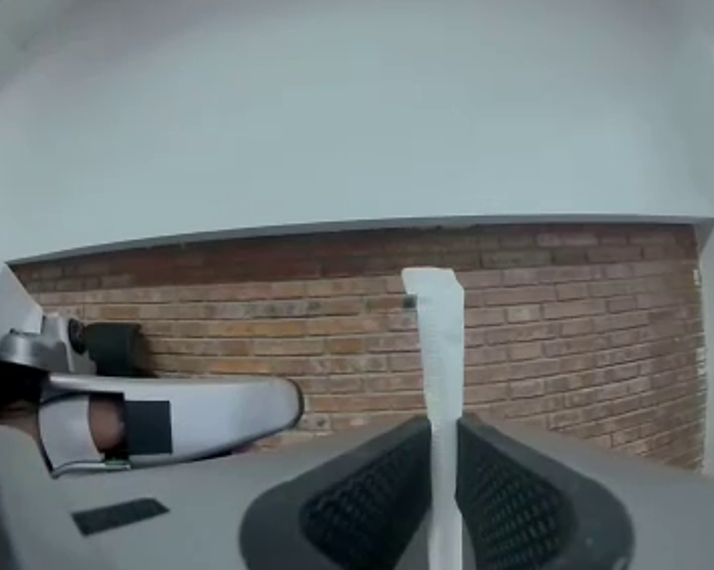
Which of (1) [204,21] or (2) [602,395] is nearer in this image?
(2) [602,395]

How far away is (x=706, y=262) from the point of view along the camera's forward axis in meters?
0.654

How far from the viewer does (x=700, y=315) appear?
2.233 feet

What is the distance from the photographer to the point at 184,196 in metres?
0.914

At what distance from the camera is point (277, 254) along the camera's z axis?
98.4 cm

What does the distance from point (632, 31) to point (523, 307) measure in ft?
4.184

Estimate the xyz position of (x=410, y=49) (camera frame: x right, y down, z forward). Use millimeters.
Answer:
(132, -759, 819)

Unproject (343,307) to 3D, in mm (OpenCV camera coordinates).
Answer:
(-40, 66, 932)

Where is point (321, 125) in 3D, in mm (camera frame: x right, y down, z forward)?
(-119, -459, 845)

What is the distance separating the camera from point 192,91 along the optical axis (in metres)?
0.954

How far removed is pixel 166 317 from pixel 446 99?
3.816ft

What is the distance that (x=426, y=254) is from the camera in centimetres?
89.2

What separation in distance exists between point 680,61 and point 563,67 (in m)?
0.599

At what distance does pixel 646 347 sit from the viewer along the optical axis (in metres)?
0.725

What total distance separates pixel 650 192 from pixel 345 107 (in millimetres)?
997

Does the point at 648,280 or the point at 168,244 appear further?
the point at 168,244

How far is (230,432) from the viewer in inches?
4.63

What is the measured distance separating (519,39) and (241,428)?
1241mm

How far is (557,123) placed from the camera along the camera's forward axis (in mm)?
714

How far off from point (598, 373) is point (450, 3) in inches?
55.43
